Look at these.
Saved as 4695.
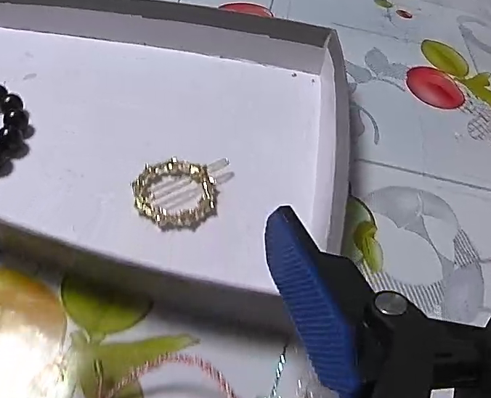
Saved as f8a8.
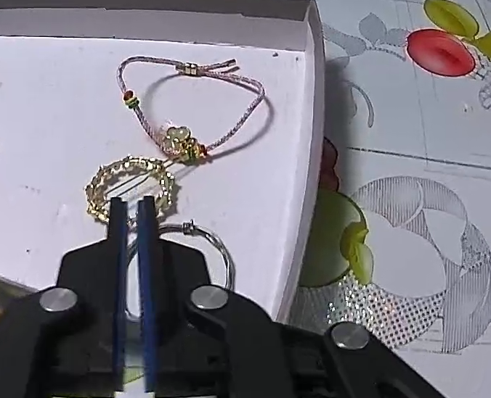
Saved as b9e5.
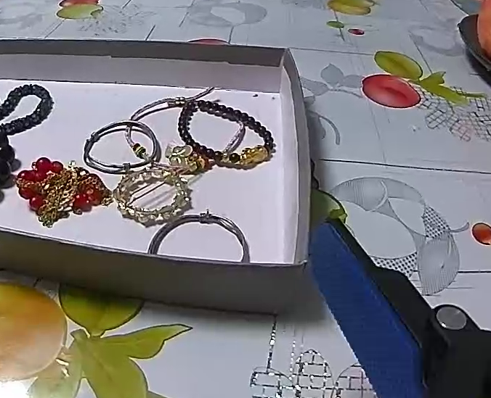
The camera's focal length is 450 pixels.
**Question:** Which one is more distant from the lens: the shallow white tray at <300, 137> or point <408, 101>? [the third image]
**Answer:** Point <408, 101>.

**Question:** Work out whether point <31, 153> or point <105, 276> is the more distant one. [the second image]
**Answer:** Point <31, 153>.

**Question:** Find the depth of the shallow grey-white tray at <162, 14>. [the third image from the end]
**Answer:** ~28 cm.

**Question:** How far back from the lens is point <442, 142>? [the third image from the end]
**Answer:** ~28 cm.

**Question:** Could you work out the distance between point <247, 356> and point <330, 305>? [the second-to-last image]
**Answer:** ~11 cm.

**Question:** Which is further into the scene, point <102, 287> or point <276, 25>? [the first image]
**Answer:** Point <276, 25>.

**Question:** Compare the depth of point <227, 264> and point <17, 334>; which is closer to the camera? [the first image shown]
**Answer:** Point <17, 334>.

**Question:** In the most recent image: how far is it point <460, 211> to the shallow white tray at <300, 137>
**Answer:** ~11 cm.

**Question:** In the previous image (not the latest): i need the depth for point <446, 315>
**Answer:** ~17 cm.

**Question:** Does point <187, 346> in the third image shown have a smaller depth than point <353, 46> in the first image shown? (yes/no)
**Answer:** Yes.

